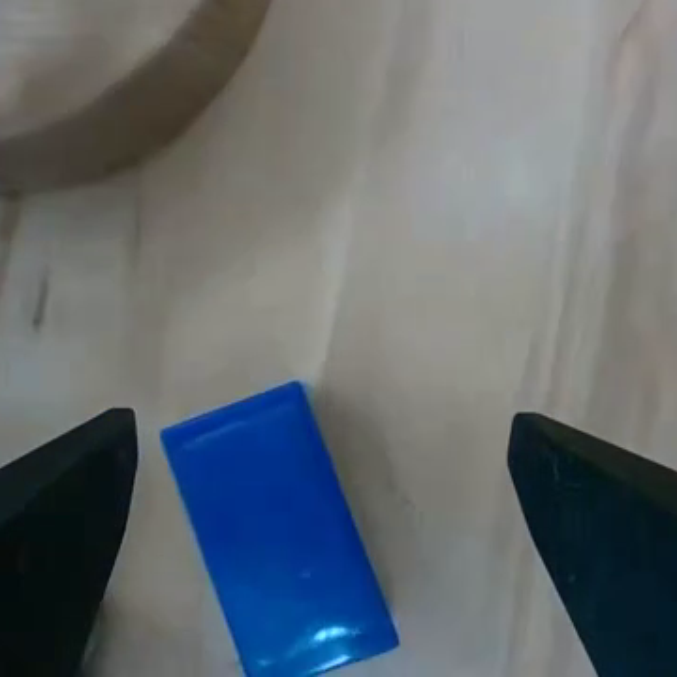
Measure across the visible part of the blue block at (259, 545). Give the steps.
True size ≈ 3.4 cm
Edge pixels: (206, 565), (351, 512)
Size in the image = sqrt((351 - 206)^2 + (565 - 512)^2) = 154 px
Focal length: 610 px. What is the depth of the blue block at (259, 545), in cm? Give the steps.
Depth = focal length * true size / size in the image = 610 * 3.4 / 154 = 13.5 cm
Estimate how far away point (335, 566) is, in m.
0.131
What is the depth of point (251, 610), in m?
0.131
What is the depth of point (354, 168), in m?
0.150
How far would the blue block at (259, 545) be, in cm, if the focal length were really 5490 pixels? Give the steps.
Depth = focal length * true size / size in the image = 5490 * 3.4 / 154 = 121.2 cm
